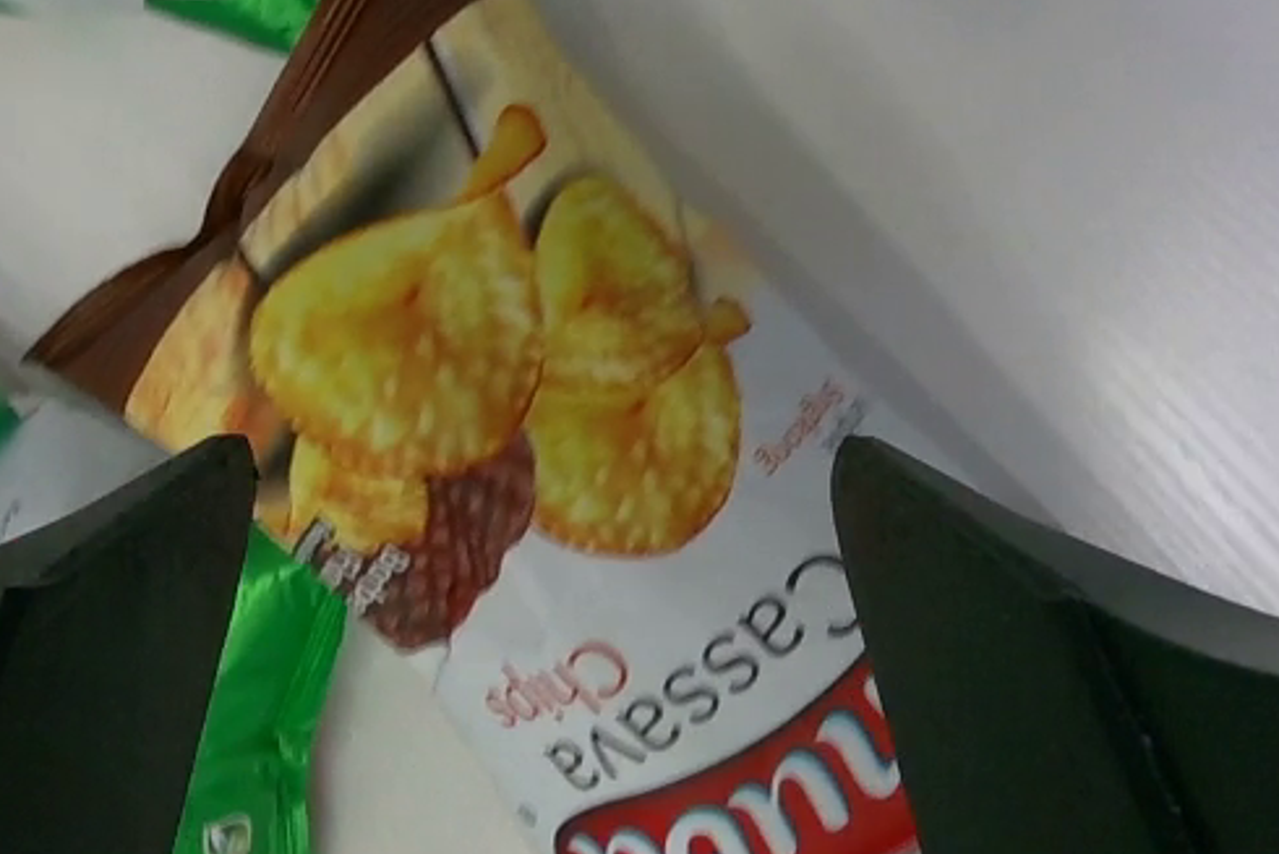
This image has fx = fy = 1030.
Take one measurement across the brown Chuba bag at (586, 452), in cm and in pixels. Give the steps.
Physical size ≈ 12.4 cm
Opposite edges: (391, 642), (764, 280)
Size in pixels = √((764 - 391)² + (642 - 280)²) = 520 px
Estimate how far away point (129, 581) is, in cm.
10.7
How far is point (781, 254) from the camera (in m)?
0.272
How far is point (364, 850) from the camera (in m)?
0.357
